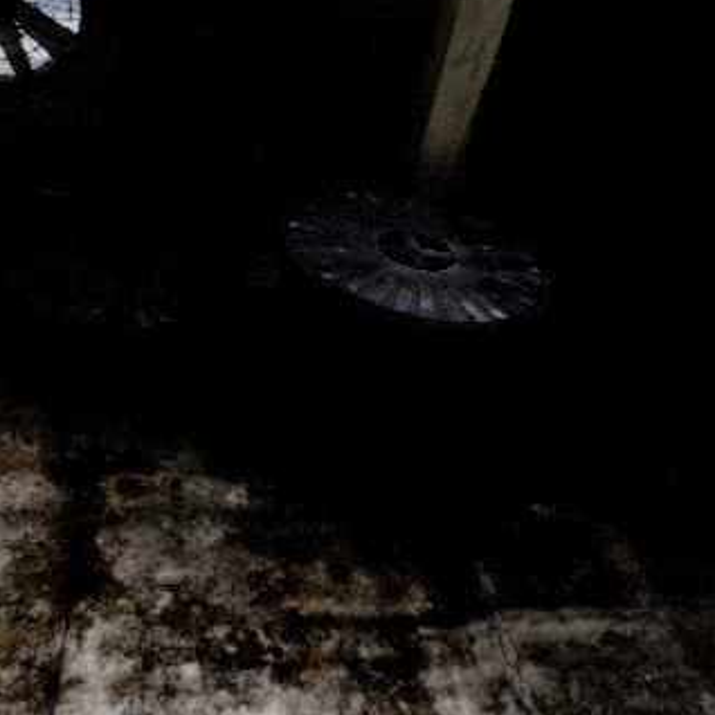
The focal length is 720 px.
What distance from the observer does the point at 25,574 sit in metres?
4.64

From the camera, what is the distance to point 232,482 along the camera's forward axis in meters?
5.62

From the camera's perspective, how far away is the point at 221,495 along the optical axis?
5488mm

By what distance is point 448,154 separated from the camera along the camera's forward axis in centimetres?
635

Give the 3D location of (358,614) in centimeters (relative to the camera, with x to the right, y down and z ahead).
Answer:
(1, 171, 493)

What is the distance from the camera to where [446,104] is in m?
6.07

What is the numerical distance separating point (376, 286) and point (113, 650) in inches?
110

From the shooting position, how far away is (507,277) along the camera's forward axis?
5479mm

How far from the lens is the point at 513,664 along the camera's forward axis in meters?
4.88

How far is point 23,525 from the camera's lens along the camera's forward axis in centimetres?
493

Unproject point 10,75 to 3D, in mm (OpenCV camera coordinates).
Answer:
(-4169, -3410, 8483)

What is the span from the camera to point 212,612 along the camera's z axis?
4.71 m

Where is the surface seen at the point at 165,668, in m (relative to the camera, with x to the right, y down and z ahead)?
(-1.14, 1.83, 4.36)
